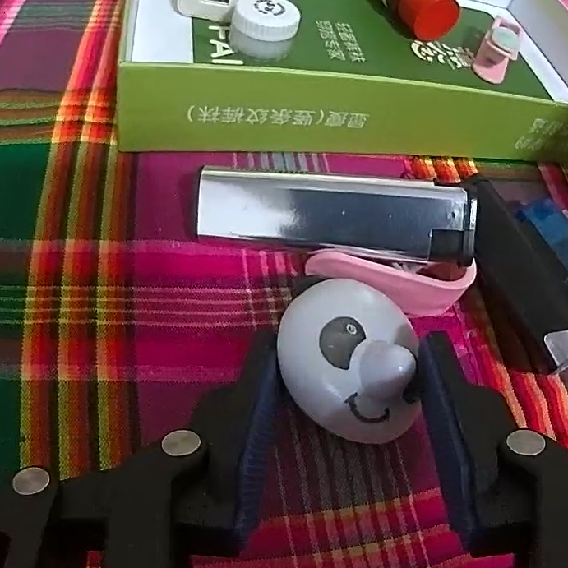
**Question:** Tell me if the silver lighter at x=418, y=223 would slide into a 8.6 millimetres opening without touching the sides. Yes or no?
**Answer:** No.

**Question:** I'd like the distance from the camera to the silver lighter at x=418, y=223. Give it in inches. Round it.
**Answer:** 5 inches.

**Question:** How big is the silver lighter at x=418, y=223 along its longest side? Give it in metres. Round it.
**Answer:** 0.08 metres.

